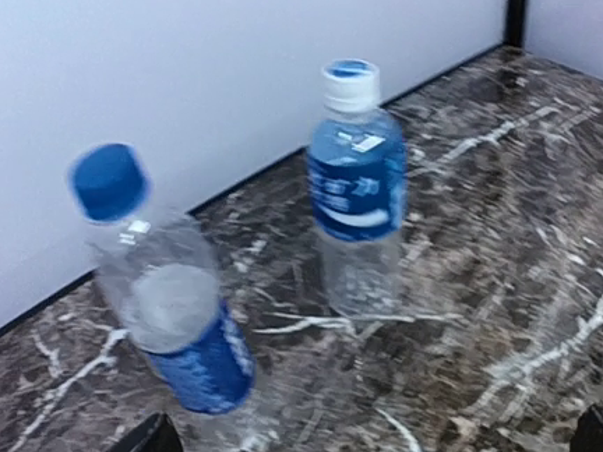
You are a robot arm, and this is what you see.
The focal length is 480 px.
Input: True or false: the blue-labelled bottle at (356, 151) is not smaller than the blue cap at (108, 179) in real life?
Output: True.
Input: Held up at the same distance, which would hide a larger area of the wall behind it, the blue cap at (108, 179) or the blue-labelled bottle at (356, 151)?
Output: The blue-labelled bottle.
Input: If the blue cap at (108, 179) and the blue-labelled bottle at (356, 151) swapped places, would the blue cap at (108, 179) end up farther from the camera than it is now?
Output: Yes.
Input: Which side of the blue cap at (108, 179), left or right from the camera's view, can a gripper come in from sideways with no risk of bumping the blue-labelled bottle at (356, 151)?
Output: Left.
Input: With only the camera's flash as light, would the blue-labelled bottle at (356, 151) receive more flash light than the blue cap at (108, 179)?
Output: No.
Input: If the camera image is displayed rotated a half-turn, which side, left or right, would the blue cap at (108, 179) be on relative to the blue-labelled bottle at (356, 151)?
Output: Right.
